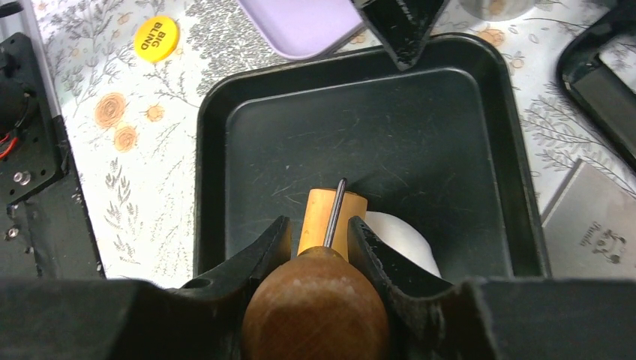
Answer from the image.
closer to camera: the spot at 24,161 or the spot at 238,202? the spot at 238,202
Report the depth value at the spot at 31,220. 320 mm
Is the spot at 588,140 out past 400 mm from the camera? no
